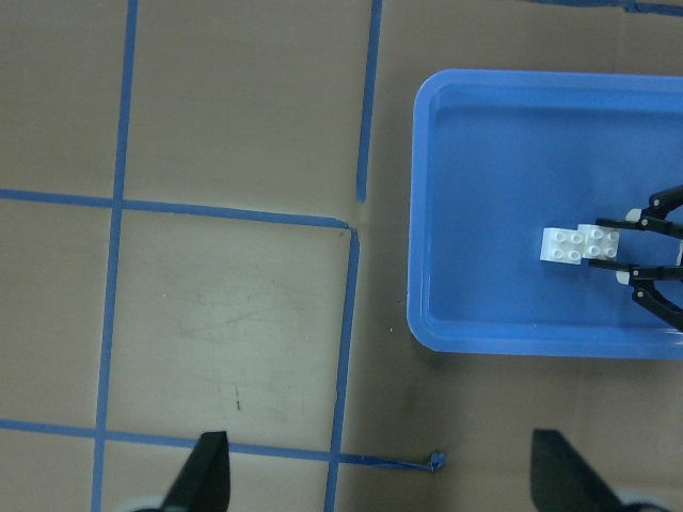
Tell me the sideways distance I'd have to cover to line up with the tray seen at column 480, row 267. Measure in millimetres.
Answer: Just about 121 millimetres to the right.
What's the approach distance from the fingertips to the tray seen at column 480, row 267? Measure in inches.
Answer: About 13 inches along the axis.
